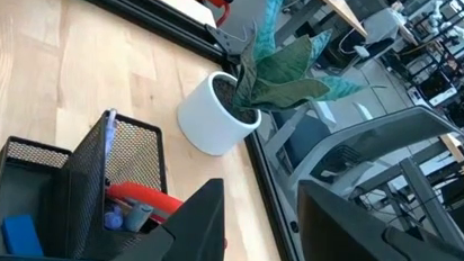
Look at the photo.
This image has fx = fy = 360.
Provide the 3D position vector of the potted plant in the camera's frame, axes x right, y down, z forward, in mm. [59, -50, 407]
